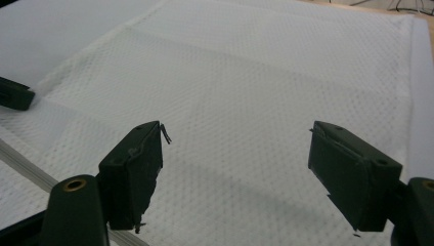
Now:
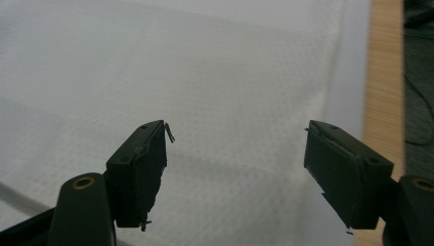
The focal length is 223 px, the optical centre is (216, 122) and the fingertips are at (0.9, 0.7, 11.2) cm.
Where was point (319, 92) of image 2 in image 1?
[400, 150]
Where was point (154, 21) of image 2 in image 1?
[227, 66]
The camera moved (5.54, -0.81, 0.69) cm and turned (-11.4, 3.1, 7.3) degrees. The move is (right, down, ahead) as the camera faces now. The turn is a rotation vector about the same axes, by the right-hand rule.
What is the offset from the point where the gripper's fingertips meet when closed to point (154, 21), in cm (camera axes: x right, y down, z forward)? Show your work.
Same point in image 1: (227, 66)
Lens distortion: small
Corrected for the turn = (227, 66) rotated by (11.4, -3.1, -7.3) degrees = (205, 16)
Shift in x = 205 − 154 = 51 px
Pixels from centre = 205 − 216 = -11 px
Depth = (focal length × move right − pixels from centre × move ahead) / shift = (223 × 5.54 − (-11) × 0.69) / 51 = (1235.42 − (-7.59)) / 51 = 1243.01 / 51 = 24.4 cm
Right of the camera = (x − centre x) × depth / focal length = (154 − 216) × 24.4 / 223 = -6.8 cm
Down from the camera = (y − centre y) × depth / focal length = (21 − 122) × 24.4 / 223 = -11.1 cm
Offset = (right, down, depth) − fingertips = (-6.8, -11.1, 24.4) − (0.9, 0.7, 11.2) = (-7.7, -11.8, 13.2) cm
Between the fingers? no
